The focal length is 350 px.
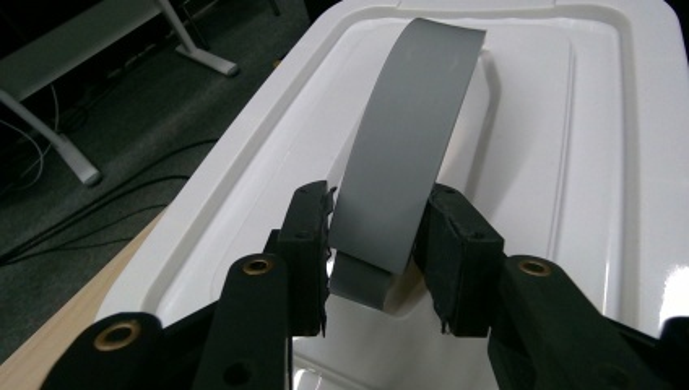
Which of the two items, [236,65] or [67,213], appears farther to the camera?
[236,65]

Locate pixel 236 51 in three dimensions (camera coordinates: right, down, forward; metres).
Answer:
(-0.539, -0.724, 1.775)

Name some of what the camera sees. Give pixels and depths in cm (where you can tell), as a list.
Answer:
- white lid (567,122)
- grey handle (402,138): 10.2 cm

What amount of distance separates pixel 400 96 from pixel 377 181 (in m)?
0.026

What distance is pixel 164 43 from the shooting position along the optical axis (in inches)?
78.59

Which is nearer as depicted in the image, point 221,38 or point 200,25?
point 221,38

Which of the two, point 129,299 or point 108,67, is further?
point 108,67

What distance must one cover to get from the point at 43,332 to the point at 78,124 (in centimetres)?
179.3

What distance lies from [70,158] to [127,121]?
0.281m

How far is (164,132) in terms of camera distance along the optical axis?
149.0 cm

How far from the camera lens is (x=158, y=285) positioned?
0.627 feet

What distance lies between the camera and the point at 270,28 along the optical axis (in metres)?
1.850

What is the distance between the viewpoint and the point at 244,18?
6.521 feet

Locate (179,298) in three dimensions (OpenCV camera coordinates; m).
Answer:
(-0.090, 0.057, 0.192)

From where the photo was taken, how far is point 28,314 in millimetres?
1081

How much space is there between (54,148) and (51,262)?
2.241 ft

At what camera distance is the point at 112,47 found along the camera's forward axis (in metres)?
1.863

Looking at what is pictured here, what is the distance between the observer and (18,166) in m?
1.565
